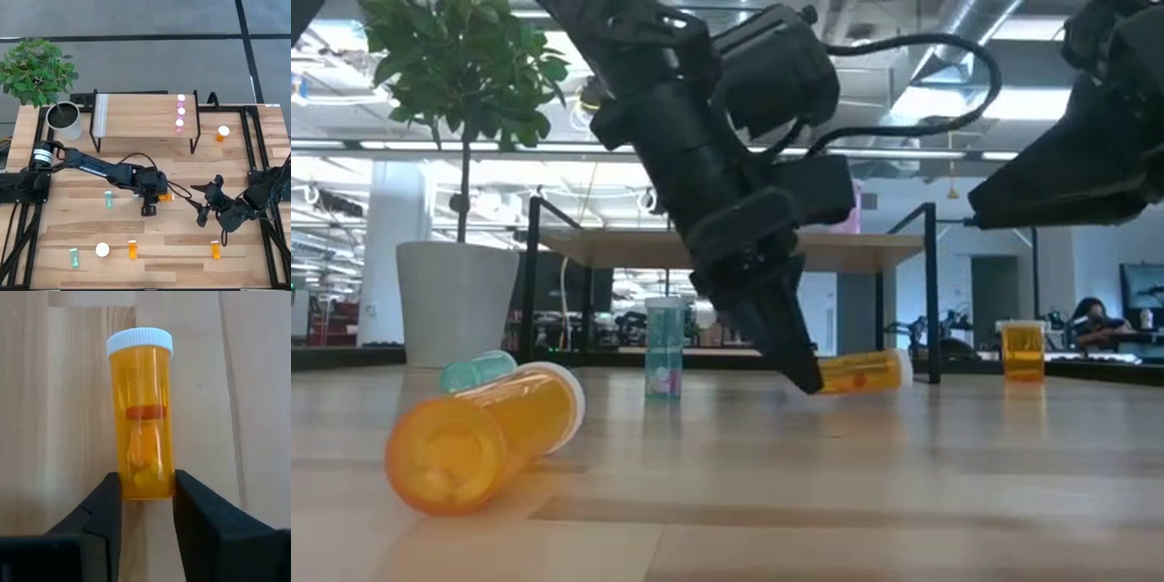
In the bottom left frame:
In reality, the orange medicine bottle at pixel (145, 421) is 21 mm wide.
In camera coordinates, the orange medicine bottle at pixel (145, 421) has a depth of 96 mm.
